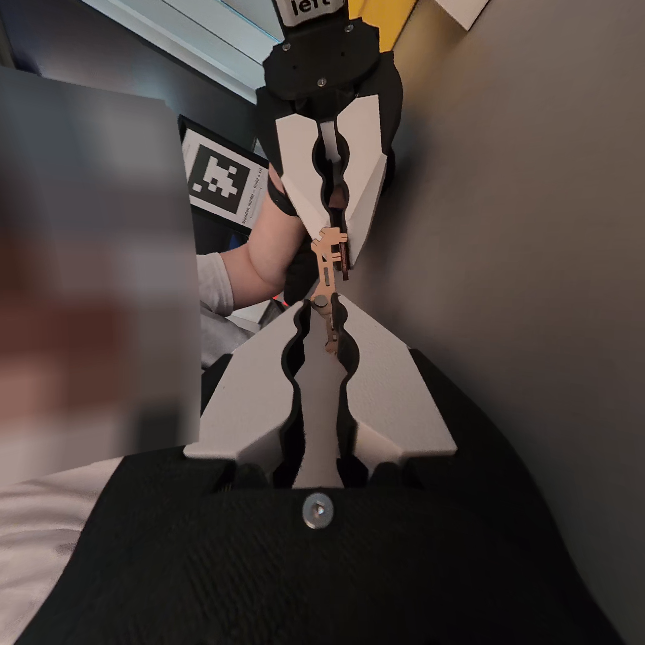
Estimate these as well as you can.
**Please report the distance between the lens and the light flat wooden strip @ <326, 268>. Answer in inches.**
6.2 in.

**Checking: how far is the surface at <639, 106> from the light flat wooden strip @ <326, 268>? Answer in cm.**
12.5 cm.

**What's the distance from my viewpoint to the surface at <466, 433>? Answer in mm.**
68 mm.

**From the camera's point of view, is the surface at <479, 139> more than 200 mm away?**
Nope.

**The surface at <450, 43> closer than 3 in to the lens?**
Nope.

